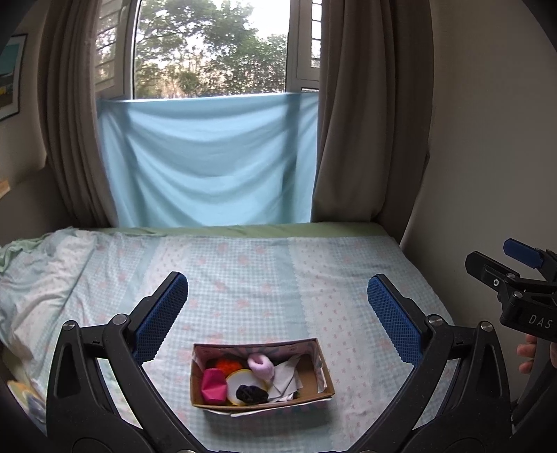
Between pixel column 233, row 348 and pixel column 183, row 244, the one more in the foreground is pixel column 233, row 348.
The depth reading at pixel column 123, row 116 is 34.0 inches.
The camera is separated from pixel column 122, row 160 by 38.9 inches.
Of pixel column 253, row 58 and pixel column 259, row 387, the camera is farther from pixel column 253, row 58.
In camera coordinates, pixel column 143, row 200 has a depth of 44.9 inches.
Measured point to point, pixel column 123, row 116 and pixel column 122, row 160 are 10.4 inches apart.
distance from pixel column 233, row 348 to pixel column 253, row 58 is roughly 47.3 inches
